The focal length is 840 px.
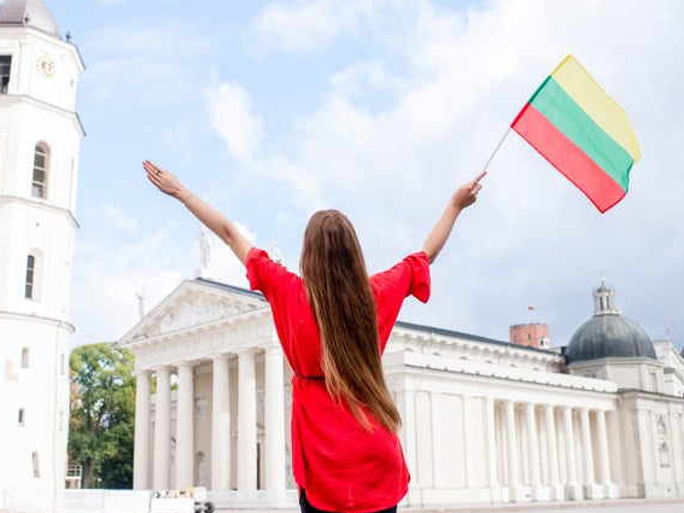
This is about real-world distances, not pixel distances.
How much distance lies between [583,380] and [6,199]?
1809 inches

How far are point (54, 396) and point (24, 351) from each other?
2.48 m

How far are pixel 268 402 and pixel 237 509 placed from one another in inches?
238

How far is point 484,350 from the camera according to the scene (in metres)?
64.8

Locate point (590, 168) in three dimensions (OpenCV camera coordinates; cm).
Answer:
(205, -73, 702)

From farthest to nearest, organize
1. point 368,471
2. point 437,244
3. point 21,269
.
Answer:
point 21,269, point 437,244, point 368,471

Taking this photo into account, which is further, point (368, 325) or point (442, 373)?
point (442, 373)

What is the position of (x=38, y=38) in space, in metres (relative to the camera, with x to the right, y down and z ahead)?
(-14.74, -10.59, 40.64)

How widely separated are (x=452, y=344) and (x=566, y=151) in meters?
55.4

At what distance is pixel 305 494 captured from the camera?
10.7 ft

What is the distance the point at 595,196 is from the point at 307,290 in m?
4.26

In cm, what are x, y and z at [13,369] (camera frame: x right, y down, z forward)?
(-1427, 493, 3637)

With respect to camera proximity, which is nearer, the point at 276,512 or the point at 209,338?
the point at 276,512

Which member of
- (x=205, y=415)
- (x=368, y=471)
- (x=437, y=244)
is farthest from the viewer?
(x=205, y=415)

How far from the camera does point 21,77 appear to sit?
39868 mm

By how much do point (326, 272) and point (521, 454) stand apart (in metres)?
59.4

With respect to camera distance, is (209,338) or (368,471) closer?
(368,471)

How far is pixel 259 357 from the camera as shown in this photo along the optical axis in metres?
54.5

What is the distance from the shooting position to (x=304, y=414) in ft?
10.8

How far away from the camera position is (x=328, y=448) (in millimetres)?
3206

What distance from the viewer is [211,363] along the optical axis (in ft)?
186

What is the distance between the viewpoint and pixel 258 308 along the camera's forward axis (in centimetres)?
4893

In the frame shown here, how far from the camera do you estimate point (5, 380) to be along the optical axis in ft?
118
